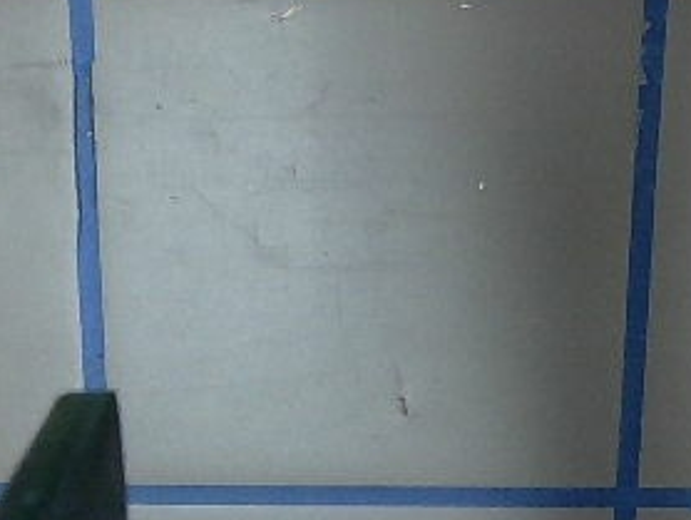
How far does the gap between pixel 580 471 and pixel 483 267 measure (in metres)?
0.11

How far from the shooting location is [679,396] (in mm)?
530

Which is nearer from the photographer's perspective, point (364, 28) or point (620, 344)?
point (364, 28)

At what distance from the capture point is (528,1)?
474 millimetres

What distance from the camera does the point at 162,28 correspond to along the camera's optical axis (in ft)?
1.59

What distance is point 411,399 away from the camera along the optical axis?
53.5 cm

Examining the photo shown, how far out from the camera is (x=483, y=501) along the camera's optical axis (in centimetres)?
55.0

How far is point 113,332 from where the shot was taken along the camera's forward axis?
52.9 cm

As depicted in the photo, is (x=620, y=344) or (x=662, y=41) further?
(x=620, y=344)

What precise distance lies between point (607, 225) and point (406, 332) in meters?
0.10

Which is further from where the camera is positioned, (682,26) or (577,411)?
(577,411)

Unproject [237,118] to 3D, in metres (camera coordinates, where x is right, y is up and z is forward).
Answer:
(-0.046, 0.061, 0.495)

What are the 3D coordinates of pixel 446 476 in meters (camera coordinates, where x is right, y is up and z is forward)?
(0.046, -0.098, 0.547)

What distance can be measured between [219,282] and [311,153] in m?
0.07

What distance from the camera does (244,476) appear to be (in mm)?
551

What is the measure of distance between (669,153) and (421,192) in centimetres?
10.8

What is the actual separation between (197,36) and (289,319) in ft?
0.43

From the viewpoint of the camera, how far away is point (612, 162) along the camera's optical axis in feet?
1.63

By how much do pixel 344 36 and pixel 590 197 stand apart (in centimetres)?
12.7

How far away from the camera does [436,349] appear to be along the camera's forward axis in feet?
1.73

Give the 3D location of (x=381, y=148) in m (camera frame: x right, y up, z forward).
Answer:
(0.015, 0.048, 0.497)
